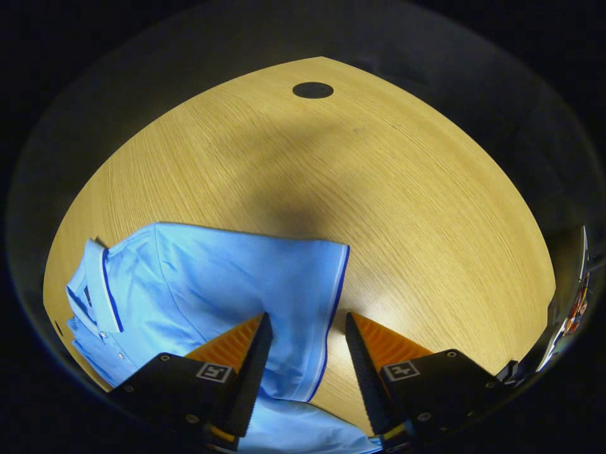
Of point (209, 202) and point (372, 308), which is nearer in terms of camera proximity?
point (372, 308)

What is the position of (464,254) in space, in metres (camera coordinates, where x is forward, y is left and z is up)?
(0.135, -0.142, -0.026)

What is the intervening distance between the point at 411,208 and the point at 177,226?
7.77 inches

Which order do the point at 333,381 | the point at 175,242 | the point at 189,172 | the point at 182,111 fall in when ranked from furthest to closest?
the point at 182,111
the point at 189,172
the point at 175,242
the point at 333,381

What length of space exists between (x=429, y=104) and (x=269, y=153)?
10.64 inches

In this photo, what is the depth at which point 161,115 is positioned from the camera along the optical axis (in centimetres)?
20.7

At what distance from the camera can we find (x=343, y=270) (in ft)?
0.45

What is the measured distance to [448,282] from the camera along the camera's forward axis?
128 mm

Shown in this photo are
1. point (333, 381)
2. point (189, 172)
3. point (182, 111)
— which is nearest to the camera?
point (333, 381)

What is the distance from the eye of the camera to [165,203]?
0.521 feet

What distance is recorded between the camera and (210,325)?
5.09 inches

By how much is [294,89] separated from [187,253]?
24.7 centimetres

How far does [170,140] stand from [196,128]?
37 millimetres

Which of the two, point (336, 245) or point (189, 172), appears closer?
point (336, 245)

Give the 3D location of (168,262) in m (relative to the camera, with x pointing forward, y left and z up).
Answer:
(0.143, 0.115, -0.034)

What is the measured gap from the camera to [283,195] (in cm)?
15.5

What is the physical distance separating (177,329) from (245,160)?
7.10 inches

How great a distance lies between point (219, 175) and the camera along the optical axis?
0.16 metres

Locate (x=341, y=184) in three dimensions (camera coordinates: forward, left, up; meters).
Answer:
(0.156, -0.030, 0.039)

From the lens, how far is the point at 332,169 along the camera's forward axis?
0.528 feet

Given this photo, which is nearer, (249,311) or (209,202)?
(249,311)

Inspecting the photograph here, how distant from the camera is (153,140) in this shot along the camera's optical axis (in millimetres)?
190

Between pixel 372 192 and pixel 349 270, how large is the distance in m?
0.07
